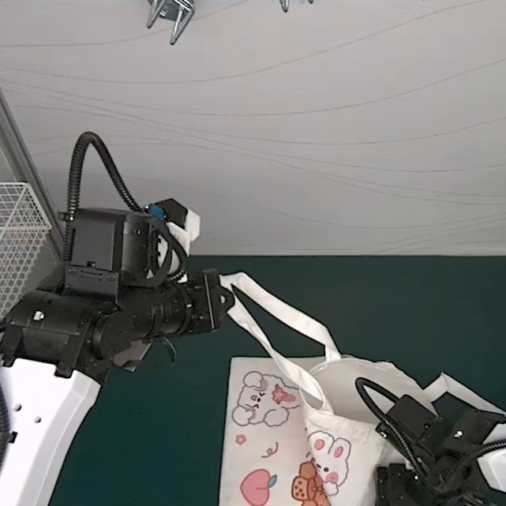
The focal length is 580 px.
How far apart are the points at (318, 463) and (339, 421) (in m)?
0.069
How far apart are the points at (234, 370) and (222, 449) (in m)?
0.157
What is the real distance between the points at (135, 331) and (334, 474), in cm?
41.4
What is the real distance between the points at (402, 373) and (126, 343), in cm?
51.9
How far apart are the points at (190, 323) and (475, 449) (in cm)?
32.3
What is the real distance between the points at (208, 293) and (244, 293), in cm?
15.2
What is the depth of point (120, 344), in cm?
49.2
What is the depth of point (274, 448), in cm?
94.2
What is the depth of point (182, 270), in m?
0.594
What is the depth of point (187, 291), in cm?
60.7
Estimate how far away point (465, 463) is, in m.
0.609
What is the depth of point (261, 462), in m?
0.934
